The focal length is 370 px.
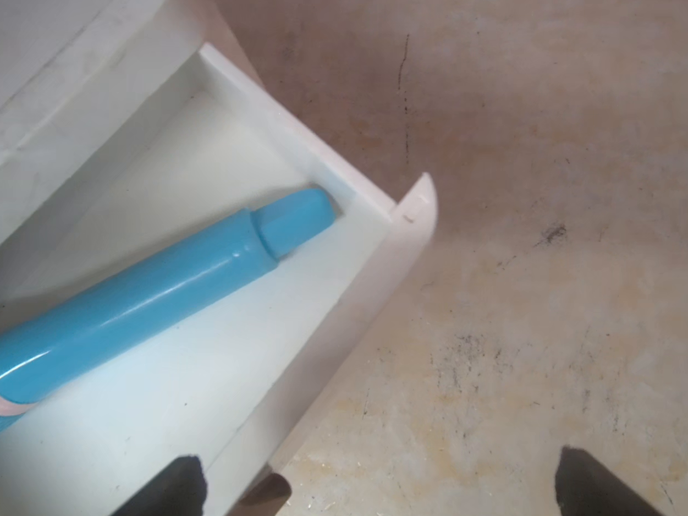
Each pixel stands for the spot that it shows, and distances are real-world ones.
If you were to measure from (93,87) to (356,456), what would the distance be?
30.0 centimetres

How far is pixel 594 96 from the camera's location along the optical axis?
36.2 centimetres

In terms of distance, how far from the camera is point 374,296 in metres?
0.131

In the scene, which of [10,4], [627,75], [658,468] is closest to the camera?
[10,4]

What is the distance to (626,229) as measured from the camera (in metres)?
0.322

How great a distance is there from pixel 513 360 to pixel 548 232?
0.117 meters

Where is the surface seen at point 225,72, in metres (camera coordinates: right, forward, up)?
(-0.049, 0.164, 0.072)

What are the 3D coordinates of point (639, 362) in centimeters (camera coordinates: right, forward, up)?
(25.5, 29.1, -8.3)

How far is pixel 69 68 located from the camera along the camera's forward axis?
14.3cm

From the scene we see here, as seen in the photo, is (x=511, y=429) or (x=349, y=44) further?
(x=349, y=44)

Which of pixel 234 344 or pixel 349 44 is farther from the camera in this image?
pixel 349 44

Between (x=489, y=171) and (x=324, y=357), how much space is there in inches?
11.83

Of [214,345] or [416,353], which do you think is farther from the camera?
[416,353]

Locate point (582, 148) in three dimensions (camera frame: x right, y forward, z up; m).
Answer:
(0.237, 0.350, 0.100)

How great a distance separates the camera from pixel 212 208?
20.9cm

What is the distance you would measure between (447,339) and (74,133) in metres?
0.288

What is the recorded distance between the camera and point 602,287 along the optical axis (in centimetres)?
31.3

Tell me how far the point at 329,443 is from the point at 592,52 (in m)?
0.452

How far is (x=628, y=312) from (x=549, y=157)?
15.5cm

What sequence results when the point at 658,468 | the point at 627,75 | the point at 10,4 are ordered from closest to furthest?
1. the point at 10,4
2. the point at 658,468
3. the point at 627,75

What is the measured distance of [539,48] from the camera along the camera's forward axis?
38.8 cm

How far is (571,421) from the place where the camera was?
0.291 metres

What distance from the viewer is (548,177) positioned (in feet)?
1.145
